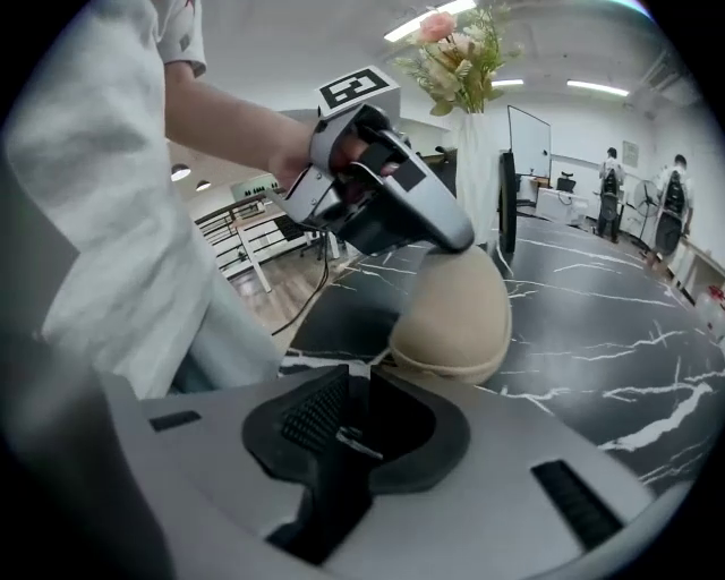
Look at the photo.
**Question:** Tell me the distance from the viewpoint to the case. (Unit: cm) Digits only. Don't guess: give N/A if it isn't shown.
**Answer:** 9.4

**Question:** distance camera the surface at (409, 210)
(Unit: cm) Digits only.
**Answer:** 11.1

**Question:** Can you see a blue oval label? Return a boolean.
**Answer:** false

